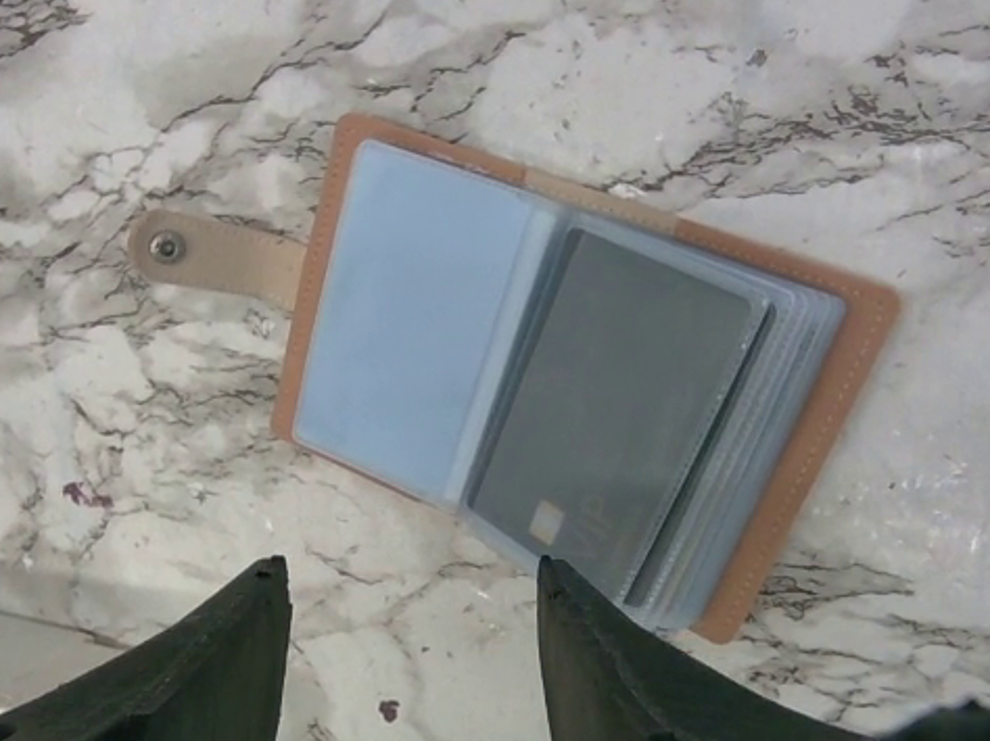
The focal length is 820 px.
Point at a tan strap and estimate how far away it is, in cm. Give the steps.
Position in the image: (174, 247)
Edge pixels: (128, 238), (300, 275)
Span in the image = sqrt((300 - 128)**2 + (275 - 238)**2) = 176 px
True span ~ 5.4 cm
Depth = focal length * true span / span in the image = 820 * 5.4 / 176 = 25.2 cm
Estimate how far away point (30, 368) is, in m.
0.316
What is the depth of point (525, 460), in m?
0.229
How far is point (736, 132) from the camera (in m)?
0.205
